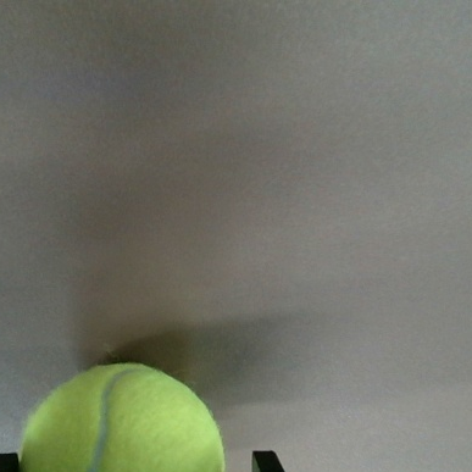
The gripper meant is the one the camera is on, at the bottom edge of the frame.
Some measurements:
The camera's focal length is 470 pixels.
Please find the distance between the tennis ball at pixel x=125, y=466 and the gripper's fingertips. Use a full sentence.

The Euclidean distance from the gripper fingertips to the tennis ball at pixel x=125, y=466 is 4.6 centimeters.

